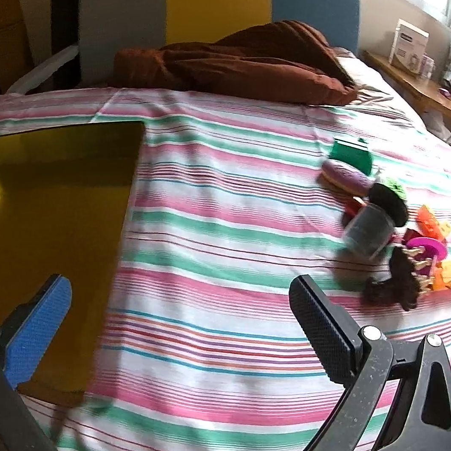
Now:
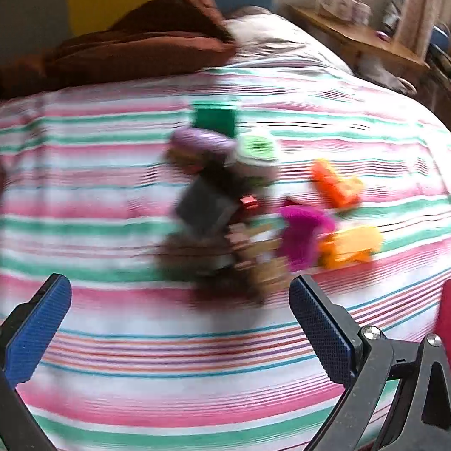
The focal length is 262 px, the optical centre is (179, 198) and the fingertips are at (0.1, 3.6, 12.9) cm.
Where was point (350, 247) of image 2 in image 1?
[448, 274]
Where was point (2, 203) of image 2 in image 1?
[154, 194]
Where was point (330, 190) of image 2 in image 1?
[429, 230]
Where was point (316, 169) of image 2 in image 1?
[420, 212]
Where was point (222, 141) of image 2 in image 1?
[366, 178]
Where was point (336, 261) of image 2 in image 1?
[441, 283]
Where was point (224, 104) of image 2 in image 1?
[360, 145]
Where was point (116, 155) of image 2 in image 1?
[273, 171]
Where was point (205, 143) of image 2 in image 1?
[355, 177]
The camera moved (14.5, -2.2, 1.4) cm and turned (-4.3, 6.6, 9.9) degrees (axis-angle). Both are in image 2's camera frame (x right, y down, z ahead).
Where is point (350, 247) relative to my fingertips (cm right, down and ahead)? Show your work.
In image 1: (448, 274)
Lens distortion: too large to triangulate
Depth by eye ~ 18.5 cm
Right of the camera ~ 14.5 cm
Down from the camera ~ 4.2 cm
Offset = (right, down, depth) - fingertips = (14.5, 4.2, 18.5) - (0.1, 3.6, 12.9) = (14.4, 0.6, 5.6) cm
Between the fingers? no
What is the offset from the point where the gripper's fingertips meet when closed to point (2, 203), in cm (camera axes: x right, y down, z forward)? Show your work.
In image 1: (154, 194)
Lens distortion: too large to triangulate
Depth by eye ~ 25.2 cm
Right of the camera ~ -20.4 cm
Down from the camera ~ 0.6 cm
Offset = (right, down, depth) - fingertips = (-20.4, 0.6, 25.2) - (0.1, 3.6, 12.9) = (-20.5, -3.0, 12.3) cm
Between the fingers? no
